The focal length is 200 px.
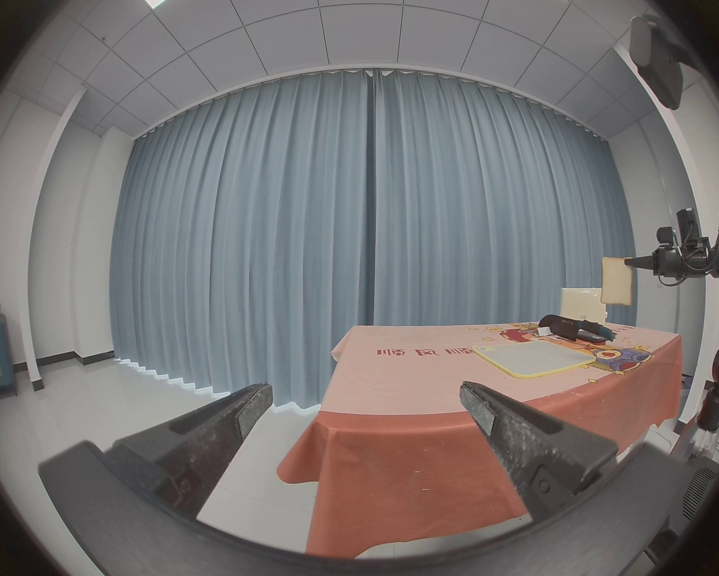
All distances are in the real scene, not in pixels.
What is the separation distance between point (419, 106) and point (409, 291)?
1.491 meters

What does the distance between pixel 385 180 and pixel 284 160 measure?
0.736m

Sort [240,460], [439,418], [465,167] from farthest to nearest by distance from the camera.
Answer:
[465,167] > [240,460] > [439,418]

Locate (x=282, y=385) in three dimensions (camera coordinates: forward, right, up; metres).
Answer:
(1.309, -0.546, -0.686)

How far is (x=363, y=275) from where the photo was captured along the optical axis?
1.249 m

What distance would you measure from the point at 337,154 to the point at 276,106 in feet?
2.692

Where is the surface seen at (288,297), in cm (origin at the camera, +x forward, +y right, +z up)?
(130.5, -46.6, -6.5)

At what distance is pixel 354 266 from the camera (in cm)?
124.4

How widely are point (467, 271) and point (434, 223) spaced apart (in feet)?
1.242

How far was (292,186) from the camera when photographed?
128.8 centimetres

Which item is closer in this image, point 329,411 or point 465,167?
point 329,411

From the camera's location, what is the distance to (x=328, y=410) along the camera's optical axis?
225 mm

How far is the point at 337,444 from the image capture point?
18.2 centimetres

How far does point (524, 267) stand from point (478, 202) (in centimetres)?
58.4

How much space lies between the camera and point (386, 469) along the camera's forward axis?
0.583ft

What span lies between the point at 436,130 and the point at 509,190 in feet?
2.312

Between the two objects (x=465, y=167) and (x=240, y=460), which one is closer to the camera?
(x=240, y=460)

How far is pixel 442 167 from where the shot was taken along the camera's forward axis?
48.85 inches

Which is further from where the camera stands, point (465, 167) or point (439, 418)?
point (465, 167)

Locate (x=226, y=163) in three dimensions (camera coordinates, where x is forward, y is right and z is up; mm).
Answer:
(1303, -1077, 999)

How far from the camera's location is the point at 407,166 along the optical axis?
1229 millimetres

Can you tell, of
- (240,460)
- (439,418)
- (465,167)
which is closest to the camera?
(439,418)

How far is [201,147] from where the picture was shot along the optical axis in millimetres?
1315
